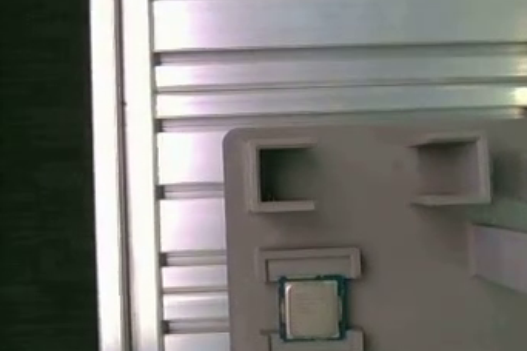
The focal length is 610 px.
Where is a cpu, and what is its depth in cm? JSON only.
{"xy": [313, 310], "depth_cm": 34.3}
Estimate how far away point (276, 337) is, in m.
0.35
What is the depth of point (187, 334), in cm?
36.1
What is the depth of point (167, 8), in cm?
36.8
